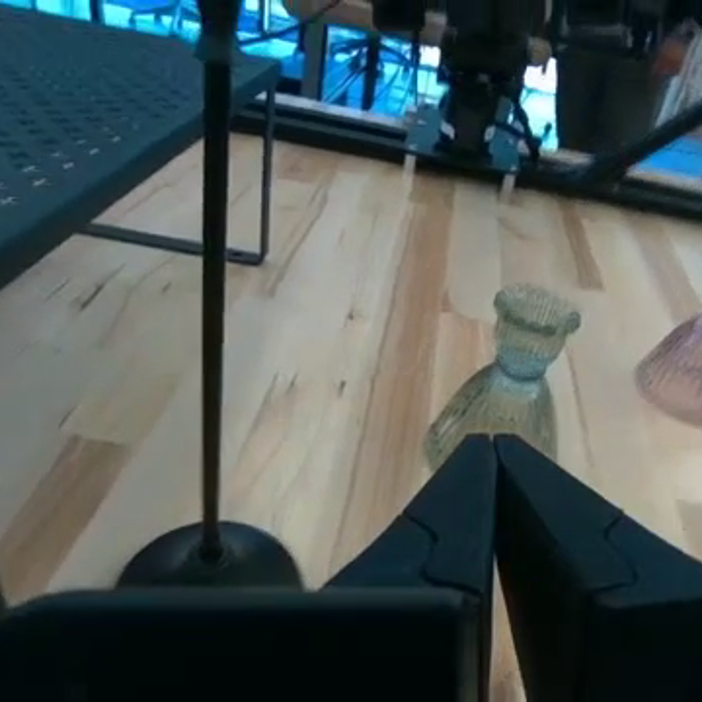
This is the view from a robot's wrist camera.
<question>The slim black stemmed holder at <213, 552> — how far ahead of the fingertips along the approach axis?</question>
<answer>about 90 mm</answer>
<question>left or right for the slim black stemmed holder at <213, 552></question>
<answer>left</answer>
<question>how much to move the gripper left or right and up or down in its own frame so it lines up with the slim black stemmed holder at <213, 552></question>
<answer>90 mm left / 86 mm down</answer>
